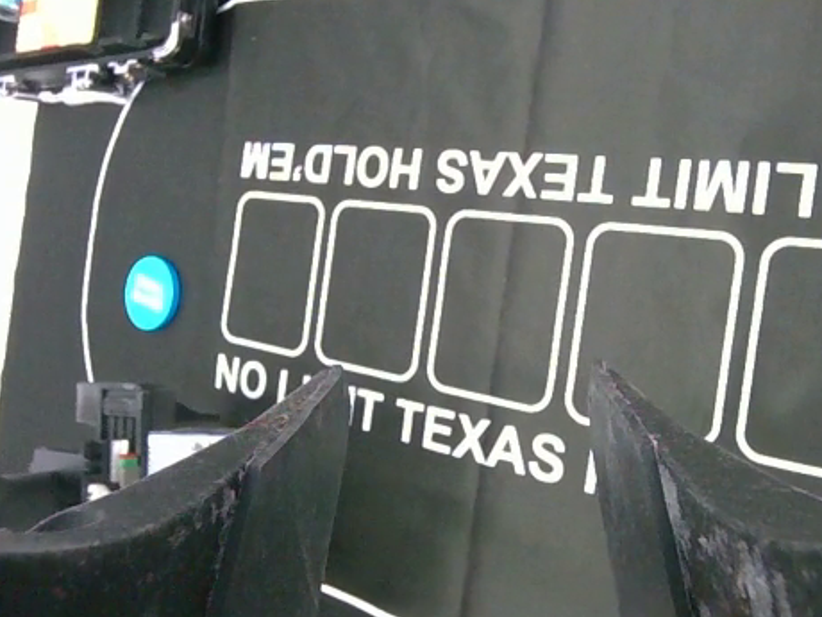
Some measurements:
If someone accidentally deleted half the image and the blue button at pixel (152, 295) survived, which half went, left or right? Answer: Right
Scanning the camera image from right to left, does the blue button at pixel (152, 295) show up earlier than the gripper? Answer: No
